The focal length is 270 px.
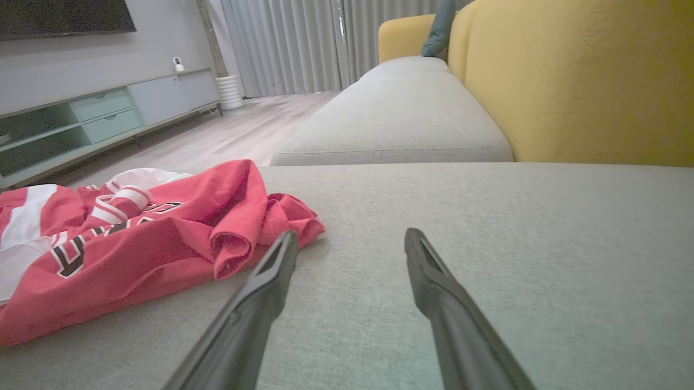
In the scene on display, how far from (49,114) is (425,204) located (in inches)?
98.91

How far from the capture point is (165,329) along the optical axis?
188 mm

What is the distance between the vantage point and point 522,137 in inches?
21.10

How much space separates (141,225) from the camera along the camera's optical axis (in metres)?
0.190

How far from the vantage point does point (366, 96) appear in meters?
0.910

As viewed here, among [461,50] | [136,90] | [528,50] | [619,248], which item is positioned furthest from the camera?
[136,90]

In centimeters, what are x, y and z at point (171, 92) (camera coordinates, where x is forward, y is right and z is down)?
(233.0, -156.4, -110.9)

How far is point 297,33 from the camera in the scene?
3.352 metres

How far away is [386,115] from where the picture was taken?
0.669 metres

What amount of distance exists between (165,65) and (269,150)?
1.929 meters

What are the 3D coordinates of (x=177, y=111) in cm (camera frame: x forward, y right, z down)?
(241.4, -155.9, -96.5)

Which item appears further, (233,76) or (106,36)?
(233,76)

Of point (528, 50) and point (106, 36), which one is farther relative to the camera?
point (106, 36)

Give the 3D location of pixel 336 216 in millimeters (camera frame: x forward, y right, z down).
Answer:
(271, -10, 0)

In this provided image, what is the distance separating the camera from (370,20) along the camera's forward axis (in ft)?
10.232

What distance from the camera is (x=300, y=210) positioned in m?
0.241

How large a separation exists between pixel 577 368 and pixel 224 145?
2.174 m

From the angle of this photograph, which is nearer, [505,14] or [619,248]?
[619,248]

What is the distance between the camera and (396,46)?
2.411 metres

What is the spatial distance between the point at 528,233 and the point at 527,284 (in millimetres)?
58

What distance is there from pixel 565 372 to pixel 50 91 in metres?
2.903

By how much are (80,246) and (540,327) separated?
34.0cm

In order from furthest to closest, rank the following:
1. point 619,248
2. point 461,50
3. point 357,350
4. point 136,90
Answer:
point 136,90
point 461,50
point 619,248
point 357,350
